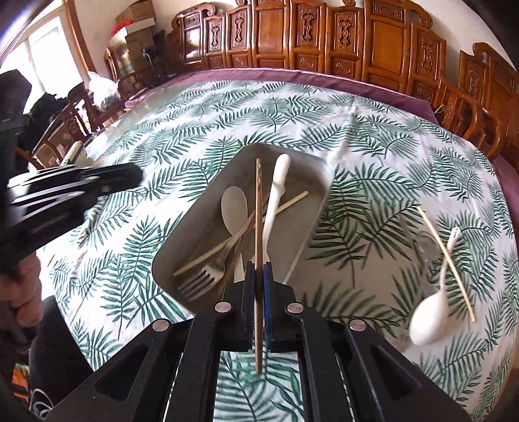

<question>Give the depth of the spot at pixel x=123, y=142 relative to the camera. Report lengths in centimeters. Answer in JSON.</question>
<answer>{"result_cm": 45}</answer>
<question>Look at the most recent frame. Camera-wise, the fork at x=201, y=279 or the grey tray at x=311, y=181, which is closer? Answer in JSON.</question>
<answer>{"result": "fork"}</answer>
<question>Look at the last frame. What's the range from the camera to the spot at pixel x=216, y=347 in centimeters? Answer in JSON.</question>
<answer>{"result_cm": 6}</answer>
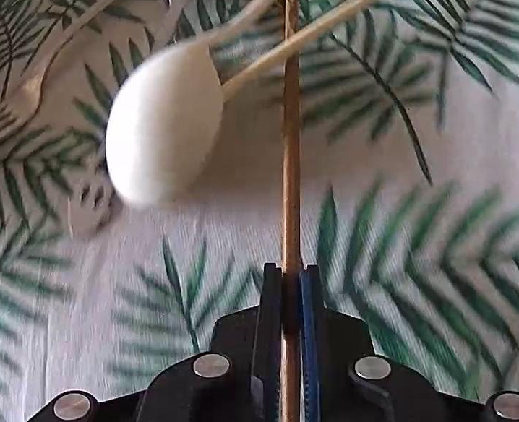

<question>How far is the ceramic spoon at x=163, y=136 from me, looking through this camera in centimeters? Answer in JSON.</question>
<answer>{"result_cm": 15}</answer>
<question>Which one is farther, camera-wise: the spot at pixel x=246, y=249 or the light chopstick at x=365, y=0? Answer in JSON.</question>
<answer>{"result": "light chopstick at x=365, y=0"}</answer>
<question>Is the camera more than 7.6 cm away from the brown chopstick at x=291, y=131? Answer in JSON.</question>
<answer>{"result": true}</answer>
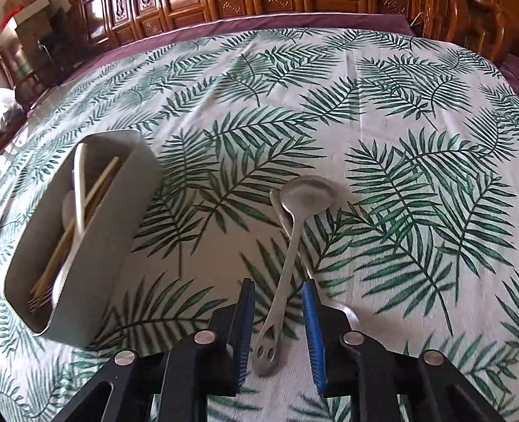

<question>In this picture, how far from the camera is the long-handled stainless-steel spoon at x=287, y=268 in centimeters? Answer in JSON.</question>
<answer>{"result_cm": 18}</answer>
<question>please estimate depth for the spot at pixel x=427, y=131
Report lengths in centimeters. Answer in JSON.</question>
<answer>{"result_cm": 23}</answer>
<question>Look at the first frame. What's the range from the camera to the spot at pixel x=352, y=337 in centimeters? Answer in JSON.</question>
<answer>{"result_cm": 6}</answer>
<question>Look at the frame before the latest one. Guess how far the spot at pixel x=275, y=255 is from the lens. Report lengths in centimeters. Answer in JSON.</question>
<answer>{"result_cm": 15}</answer>
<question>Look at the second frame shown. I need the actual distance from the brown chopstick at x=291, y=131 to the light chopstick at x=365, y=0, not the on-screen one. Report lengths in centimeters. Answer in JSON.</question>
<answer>{"result_cm": 8}</answer>
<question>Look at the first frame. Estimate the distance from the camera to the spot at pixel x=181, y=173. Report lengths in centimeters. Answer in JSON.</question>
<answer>{"result_cm": 32}</answer>
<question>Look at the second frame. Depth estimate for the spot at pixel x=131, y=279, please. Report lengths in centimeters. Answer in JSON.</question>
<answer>{"result_cm": 16}</answer>
